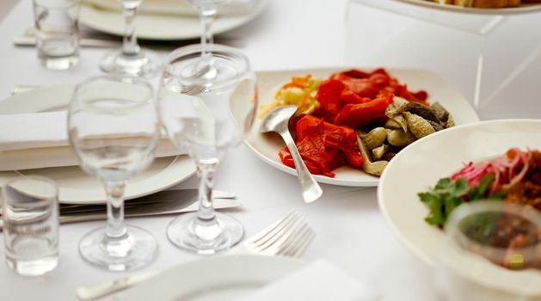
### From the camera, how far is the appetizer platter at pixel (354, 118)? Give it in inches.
around 50.3in

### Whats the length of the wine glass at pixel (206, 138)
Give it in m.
around 0.190m

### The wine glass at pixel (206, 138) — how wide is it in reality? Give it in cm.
around 6.9cm

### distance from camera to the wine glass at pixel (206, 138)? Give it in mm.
around 1080mm

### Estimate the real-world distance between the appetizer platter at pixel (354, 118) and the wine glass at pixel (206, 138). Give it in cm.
around 24.9cm

